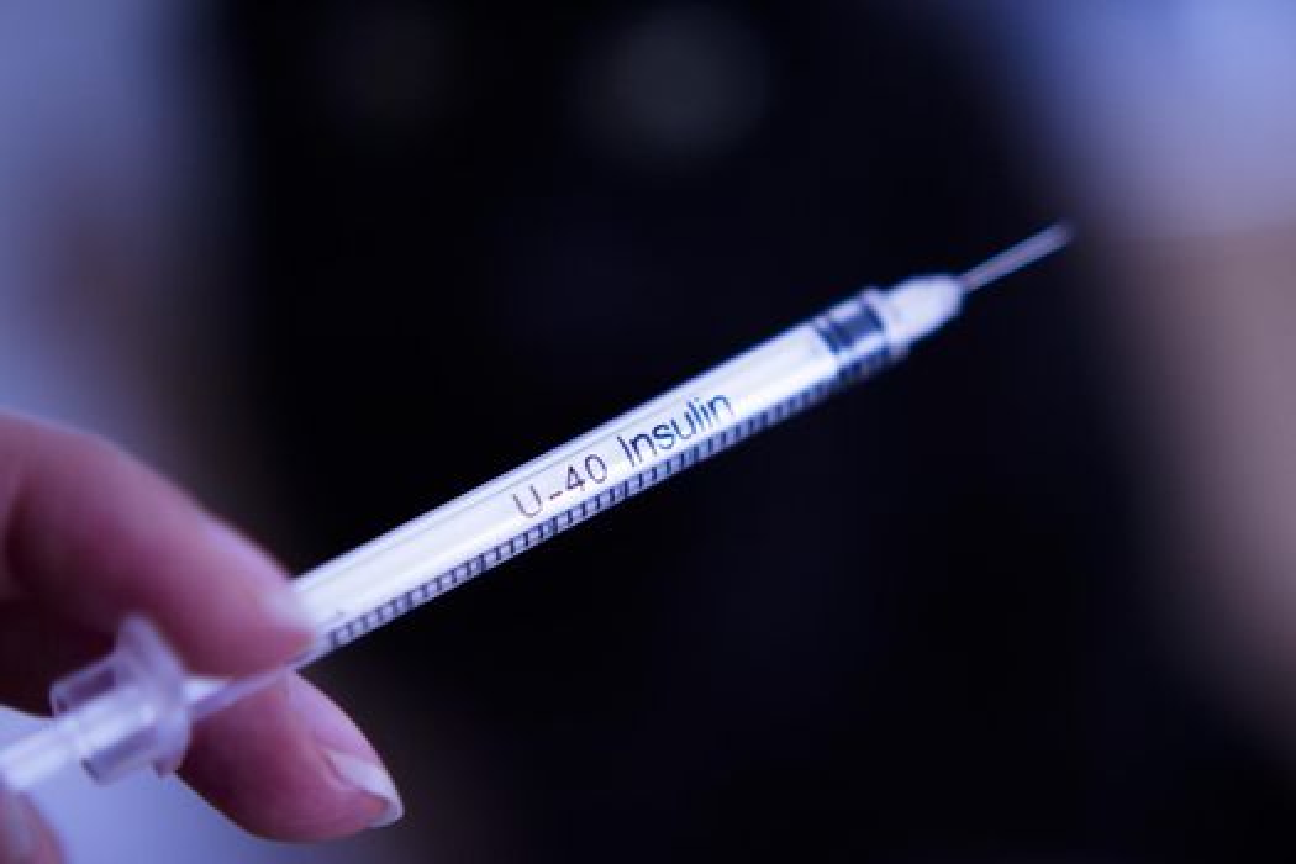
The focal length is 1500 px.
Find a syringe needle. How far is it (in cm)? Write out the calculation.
Pixel: (1018, 257)
Edge pixels: (963, 285), (1070, 228)
Size in pixels = √((1070 - 963)² + (285 - 228)²) = 121 px
Physical size ≈ 1.2 cm
Depth = focal length × physical size / size in pixels = 1500 × 1.2 / 121 = 14.9 cm
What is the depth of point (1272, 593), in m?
0.145
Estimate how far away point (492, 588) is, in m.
0.158
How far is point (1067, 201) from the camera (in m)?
0.149
